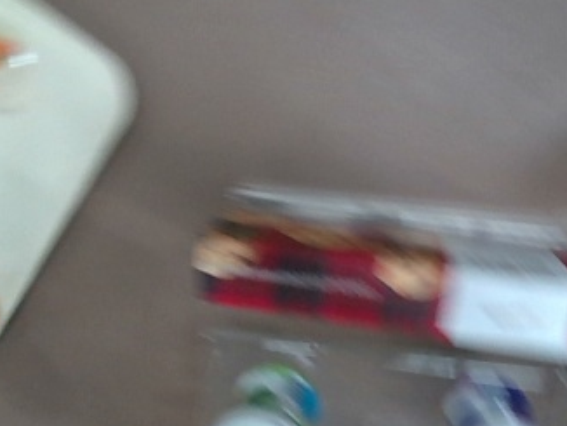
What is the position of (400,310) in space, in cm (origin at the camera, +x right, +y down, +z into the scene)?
(6.7, 5.6, 37.8)

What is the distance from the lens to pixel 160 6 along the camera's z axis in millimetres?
482

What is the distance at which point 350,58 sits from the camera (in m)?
0.469

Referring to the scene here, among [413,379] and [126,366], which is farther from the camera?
[126,366]

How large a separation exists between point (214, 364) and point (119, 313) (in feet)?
0.274

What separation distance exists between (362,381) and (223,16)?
0.923ft

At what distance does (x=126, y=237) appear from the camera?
0.511 meters

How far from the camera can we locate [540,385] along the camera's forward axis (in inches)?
18.83

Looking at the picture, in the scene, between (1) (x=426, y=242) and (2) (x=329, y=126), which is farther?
(2) (x=329, y=126)

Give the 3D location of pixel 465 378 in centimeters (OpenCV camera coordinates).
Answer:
(13.7, 12.5, 48.8)

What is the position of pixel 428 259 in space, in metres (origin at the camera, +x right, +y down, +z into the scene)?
(0.084, 0.028, 0.385)

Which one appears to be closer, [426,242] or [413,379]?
[426,242]

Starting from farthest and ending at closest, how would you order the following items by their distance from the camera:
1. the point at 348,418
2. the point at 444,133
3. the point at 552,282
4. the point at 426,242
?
the point at 348,418
the point at 444,133
the point at 426,242
the point at 552,282

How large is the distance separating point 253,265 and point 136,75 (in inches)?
7.31

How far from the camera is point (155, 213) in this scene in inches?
19.86

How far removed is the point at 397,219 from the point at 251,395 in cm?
17.0

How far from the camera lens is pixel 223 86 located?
48.4 cm

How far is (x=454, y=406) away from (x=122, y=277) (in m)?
0.265

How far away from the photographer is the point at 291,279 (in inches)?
15.05

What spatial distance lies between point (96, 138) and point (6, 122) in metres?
0.068

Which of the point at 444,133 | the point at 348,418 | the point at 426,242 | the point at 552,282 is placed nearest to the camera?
the point at 552,282

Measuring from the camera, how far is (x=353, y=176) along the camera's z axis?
1.575 ft

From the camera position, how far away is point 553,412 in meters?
0.482
